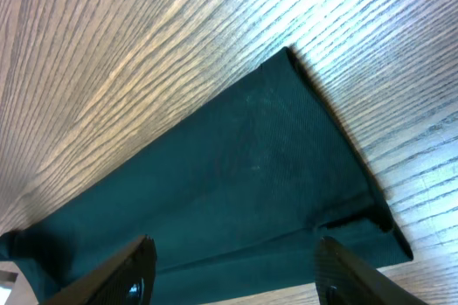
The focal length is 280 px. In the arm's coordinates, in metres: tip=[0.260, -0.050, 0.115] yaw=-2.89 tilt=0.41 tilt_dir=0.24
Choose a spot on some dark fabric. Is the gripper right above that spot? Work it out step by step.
Dark fabric: at (248, 183)
Going straight down, the gripper lands at: (300, 136)
Error right in the image ≈ -0.037 m
Error up in the image ≈ -0.048 m
Image right, in the arm's axes = (cos(yaw), sin(yaw)) = (cos(-2.89), sin(-2.89)) = (-0.969, -0.249)
Image up, in the arm's axes = (-sin(yaw), cos(yaw)) = (0.249, -0.969)
Move = error right * image right + error up * image up = -0.037 * (-0.969, -0.249) + (-0.048) * (0.249, -0.969) = (0.024, 0.056) m
New position = tip + move = (0.260, -0.050) + (0.024, 0.056) = (0.284, 0.006) m
Distance to move = sqrt(0.024^2 + 0.056^2) = 0.061 m
Lined up (within 0.02 m)? 0.061 >= 0.02, so no
